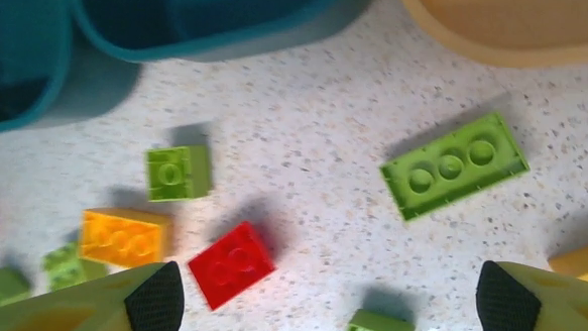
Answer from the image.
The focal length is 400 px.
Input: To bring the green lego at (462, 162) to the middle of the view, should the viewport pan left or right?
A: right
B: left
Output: A: right
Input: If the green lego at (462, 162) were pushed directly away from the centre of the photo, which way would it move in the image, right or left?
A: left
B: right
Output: B: right
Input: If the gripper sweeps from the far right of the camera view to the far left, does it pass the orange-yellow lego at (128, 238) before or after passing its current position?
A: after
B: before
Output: A: after
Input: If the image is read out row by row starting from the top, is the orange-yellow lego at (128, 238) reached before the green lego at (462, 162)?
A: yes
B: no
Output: B: no
